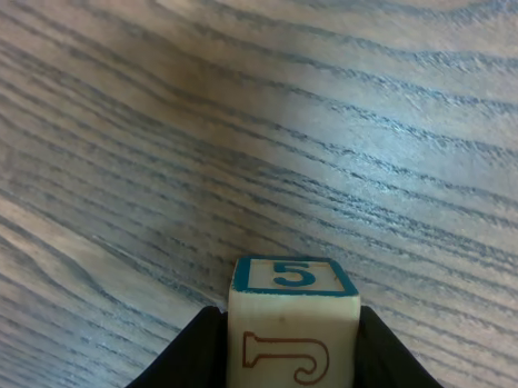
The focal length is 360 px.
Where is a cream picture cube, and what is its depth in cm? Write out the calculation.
Location: (295, 300)
Endpoints: (228, 327), (355, 330)
Size in the image = √((355 − 228)² + (330 − 327)²) = 127 px
Real size ≈ 2.9 cm
Distance from the camera = focal length × real size ÷ size in the image = 360 × 2.9 ÷ 127 = 8.2 cm
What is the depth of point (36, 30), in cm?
9.9
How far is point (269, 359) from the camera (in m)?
0.080
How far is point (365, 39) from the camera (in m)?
0.103
